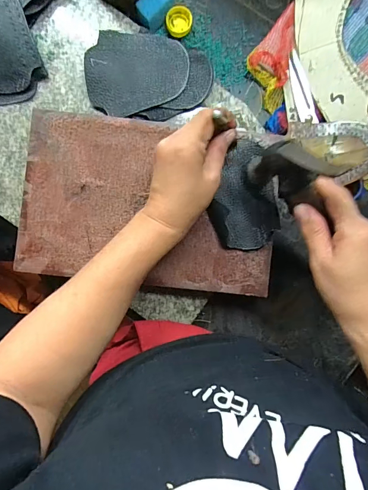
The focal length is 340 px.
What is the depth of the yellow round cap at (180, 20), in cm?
41.3
